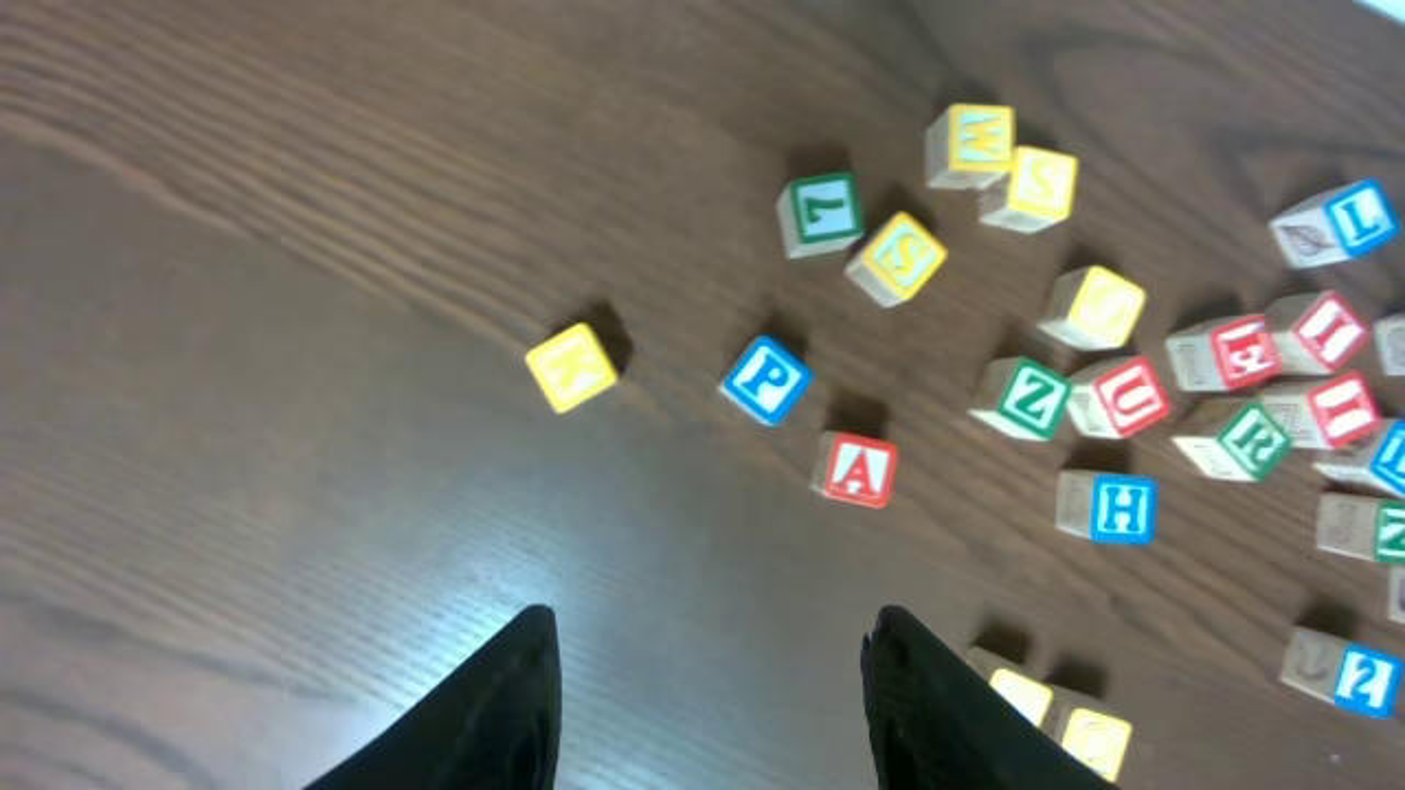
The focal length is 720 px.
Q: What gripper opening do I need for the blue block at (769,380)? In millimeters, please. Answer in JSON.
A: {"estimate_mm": 31}
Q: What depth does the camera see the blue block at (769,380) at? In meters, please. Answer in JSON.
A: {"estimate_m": 0.320}
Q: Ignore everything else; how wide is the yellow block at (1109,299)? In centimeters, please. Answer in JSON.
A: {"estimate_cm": 3.0}
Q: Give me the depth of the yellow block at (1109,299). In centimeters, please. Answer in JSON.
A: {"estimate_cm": 33.0}
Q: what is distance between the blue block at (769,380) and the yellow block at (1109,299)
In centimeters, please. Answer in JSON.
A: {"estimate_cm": 16.4}
